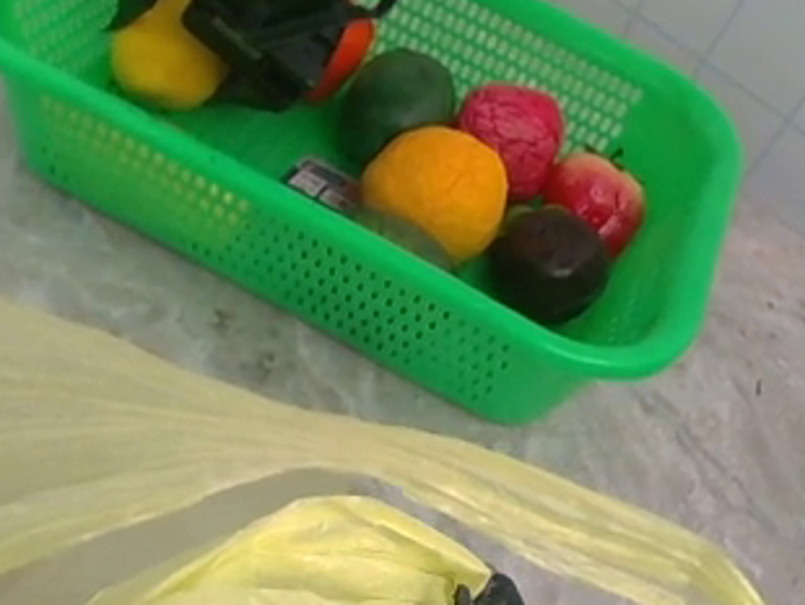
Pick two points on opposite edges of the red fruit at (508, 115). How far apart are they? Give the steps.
Physical size ≈ 6.0 cm
Endpoints: (486, 85), (548, 169)
Size in pixels = sqrt((548 - 486)^2 + (169 - 85)^2) = 104 px
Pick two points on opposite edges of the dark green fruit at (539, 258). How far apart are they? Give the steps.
Physical size ≈ 5.8 cm
Endpoints: (504, 233), (595, 298)
Size in pixels = sqrt((595 - 504)^2 + (298 - 233)^2) = 112 px
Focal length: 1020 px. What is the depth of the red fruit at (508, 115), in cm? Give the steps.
Distance from the camera = focal length * physical size / size in pixels = 1020 * 6.0 / 104 = 58.8 cm
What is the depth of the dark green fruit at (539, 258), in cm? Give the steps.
Distance from the camera = focal length * physical size / size in pixels = 1020 * 5.8 / 112 = 52.8 cm
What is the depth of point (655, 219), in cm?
56.9
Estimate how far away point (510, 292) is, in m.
0.528
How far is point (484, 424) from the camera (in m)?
0.501
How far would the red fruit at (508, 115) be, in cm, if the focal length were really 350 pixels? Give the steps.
Distance from the camera = focal length * physical size / size in pixels = 350 * 6.0 / 104 = 20.2 cm
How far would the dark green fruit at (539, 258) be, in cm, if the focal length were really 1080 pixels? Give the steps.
Distance from the camera = focal length * physical size / size in pixels = 1080 * 5.8 / 112 = 55.9 cm
